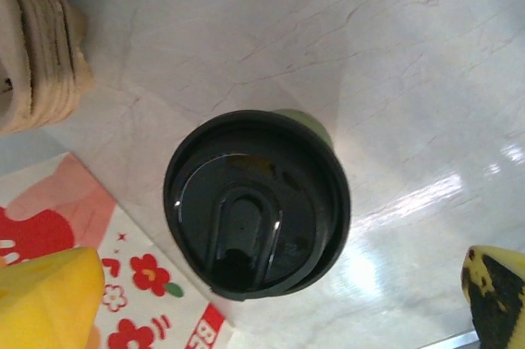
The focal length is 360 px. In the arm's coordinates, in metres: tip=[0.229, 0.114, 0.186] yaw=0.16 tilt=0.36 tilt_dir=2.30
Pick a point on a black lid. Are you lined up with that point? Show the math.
Black lid: at (256, 192)
Spot straight below the gripper: (308, 193)
Offset right in the image ≈ -0.021 m
Offset up in the image ≈ 0.000 m
Image right, in the arm's axes = (cos(yaw), sin(yaw)) = (cos(0.16), sin(0.16)) = (0.987, 0.159)
Image up, in the arm's axes = (-sin(yaw), cos(yaw)) = (-0.159, 0.987)
Move = offset right × image right + offset up × image up = -0.021 × (0.987, 0.159) + 0.000 × (-0.159, 0.987) = (-0.021, -0.003) m
New position = tip + move = (0.229, 0.114) + (-0.021, -0.003) = (0.208, 0.111) m
Length of the move = √((-0.021)² + (-0.003)²) = 0.021 m
Lined up (within 0.02 m)? 0.021 ≥ 0.02, so no
